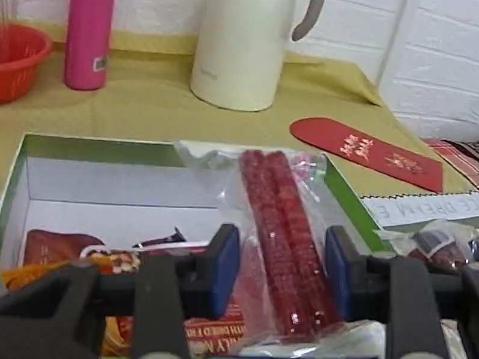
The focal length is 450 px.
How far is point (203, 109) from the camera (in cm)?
62.2
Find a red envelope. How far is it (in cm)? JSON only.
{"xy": [369, 154], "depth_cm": 61.8}
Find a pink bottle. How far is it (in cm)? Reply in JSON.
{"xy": [91, 25], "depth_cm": 54.1}
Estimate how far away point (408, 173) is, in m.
0.596
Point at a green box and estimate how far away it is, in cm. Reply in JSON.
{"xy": [10, 189], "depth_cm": 26.7}
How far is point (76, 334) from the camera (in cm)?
6.6
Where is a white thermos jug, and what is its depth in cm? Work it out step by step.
Position in the image: (249, 22)
Edges: (205, 5), (306, 36)
Size in pixels = sqrt((306 - 205)^2 + (36 - 5)^2) = 106 px
Physical size ≈ 15.1 cm
Distance from the camera = focal length * physical size / size in pixels = 450 * 15.1 / 106 = 64.1 cm
